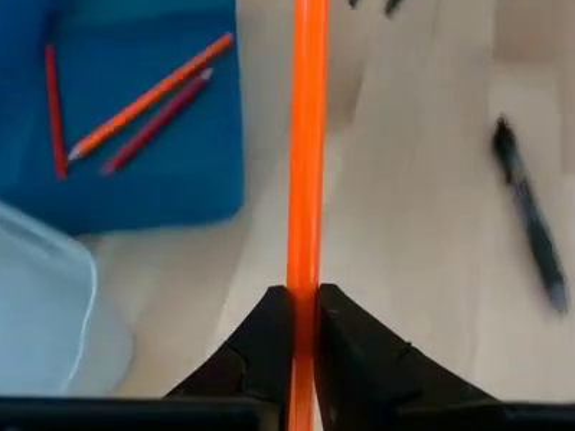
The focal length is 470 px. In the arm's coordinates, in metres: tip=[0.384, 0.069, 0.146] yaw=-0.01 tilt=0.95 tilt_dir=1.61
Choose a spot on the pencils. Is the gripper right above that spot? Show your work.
Pencils: at (137, 108)
Spot straight below the gripper: (299, 309)
Gap right in the picture ≈ -0.112 m
Gap up in the picture ≈ 0.230 m
Picture right, in the arm's axes = (cos(yaw), sin(yaw)) = (cos(-0.01), sin(-0.01)) = (1.000, -0.010)
Picture up, in the arm's axes = (-sin(yaw), cos(yaw)) = (0.010, 1.000)
Move = gap right × picture right + gap up × picture up = -0.112 × (1.000, -0.010) + 0.230 × (0.010, 1.000) = (-0.110, 0.231) m
Target = tip + move = (0.384, 0.069) + (-0.110, 0.231) = (0.274, 0.300) m
Distance to move = √((-0.110)² + 0.231²) = 0.256 m
Lined up (within 0.02 m)? 0.256 ≥ 0.02, so no
